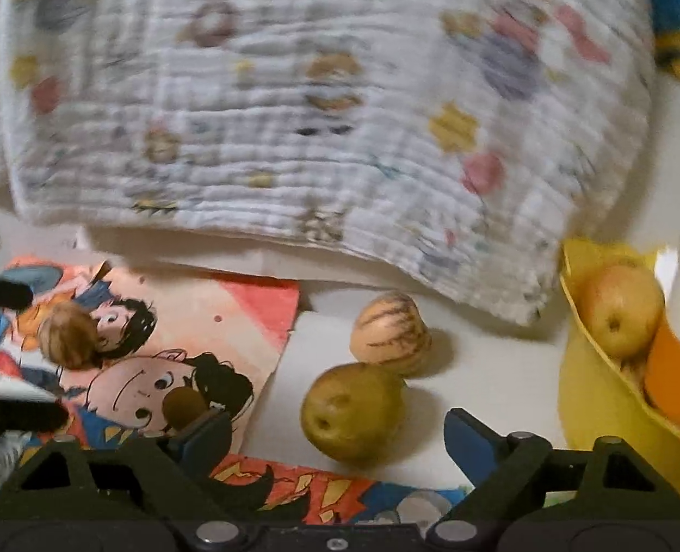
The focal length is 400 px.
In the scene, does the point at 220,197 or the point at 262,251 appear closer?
the point at 220,197

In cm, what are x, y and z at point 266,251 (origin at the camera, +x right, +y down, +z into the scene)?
(-5.4, -1.9, 29.8)

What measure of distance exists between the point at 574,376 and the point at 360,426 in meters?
0.118

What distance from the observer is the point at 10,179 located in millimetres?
239

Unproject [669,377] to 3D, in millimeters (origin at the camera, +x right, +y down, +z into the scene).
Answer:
(167, 46, 151)

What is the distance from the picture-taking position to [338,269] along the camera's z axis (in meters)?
0.301

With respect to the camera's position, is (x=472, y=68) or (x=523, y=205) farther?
(x=523, y=205)

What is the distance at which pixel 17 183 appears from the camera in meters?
0.236

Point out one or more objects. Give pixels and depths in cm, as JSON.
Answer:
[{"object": "tabletop", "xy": [486, 377], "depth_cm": 26.7}, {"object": "striped fruit", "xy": [390, 333], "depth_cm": 24.7}, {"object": "yellow bowl", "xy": [599, 404], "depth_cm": 15.7}, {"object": "green fruit", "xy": [352, 412], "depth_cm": 18.6}]

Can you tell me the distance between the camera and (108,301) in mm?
329

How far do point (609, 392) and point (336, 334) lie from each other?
0.199 m

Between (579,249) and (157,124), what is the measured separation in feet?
0.952

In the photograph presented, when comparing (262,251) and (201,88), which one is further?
(262,251)

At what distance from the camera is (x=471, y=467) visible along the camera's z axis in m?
0.105

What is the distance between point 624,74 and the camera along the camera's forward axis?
0.544 feet

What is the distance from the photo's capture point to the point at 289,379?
10.45 inches

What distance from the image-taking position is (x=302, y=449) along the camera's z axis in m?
0.214

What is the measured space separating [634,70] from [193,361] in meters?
0.346
